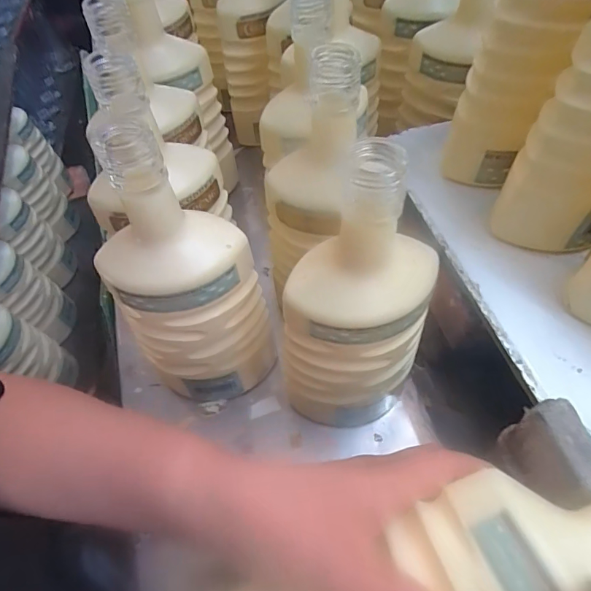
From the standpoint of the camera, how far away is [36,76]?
101.2 centimetres

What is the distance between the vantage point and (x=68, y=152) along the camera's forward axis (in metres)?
1.091

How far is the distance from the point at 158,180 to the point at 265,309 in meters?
0.151

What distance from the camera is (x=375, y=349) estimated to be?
270 millimetres

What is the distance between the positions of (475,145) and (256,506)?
29.9 cm

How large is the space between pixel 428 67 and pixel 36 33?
1.075 m

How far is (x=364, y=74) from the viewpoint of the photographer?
404 millimetres

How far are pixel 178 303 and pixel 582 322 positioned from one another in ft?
0.874

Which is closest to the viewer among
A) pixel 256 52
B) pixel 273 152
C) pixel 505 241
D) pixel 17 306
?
pixel 505 241

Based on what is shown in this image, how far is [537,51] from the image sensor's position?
0.878 feet

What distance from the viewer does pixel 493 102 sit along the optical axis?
0.306 m

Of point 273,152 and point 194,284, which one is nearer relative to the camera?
point 194,284

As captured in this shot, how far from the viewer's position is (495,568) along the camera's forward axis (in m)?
0.181

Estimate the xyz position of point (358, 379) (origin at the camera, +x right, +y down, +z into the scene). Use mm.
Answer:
(44, 59, 304)

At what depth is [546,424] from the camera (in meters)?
0.225

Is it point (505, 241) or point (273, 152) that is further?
point (273, 152)

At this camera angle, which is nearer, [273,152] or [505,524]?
[505,524]

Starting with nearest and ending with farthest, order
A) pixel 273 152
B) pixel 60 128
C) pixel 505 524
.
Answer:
pixel 505 524, pixel 273 152, pixel 60 128

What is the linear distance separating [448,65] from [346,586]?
16.40 inches

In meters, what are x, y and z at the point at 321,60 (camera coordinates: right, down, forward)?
(0.015, -0.141, 0.260)

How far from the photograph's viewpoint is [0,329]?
543 mm

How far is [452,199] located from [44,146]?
753mm

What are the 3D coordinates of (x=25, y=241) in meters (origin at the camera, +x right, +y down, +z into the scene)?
(-0.423, -0.085, 0.684)
